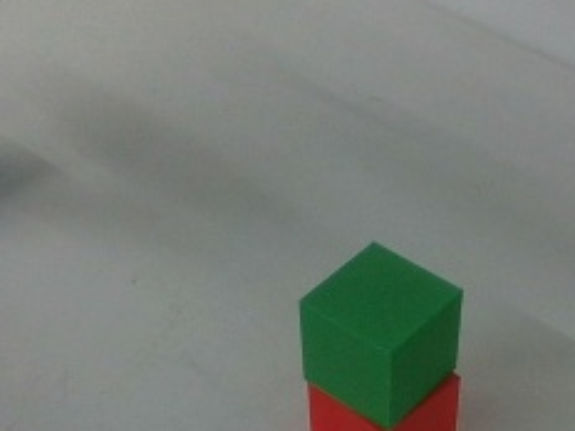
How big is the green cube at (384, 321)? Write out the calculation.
Real size ≈ 6.7 cm
Edge pixels: (339, 399), (417, 267)
Size in the image = √((417 − 339)² + (399 − 267)²) = 153 px
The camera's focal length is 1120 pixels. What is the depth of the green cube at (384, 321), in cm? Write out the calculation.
Distance = focal length × real size ÷ size in the image = 1120 × 6.7 ÷ 153 = 49.0 cm
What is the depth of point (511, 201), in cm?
65.8
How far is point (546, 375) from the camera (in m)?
0.577
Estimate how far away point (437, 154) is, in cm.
68.6
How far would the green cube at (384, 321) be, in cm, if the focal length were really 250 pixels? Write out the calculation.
Distance = focal length × real size ÷ size in the image = 250 × 6.7 ÷ 153 = 10.9 cm
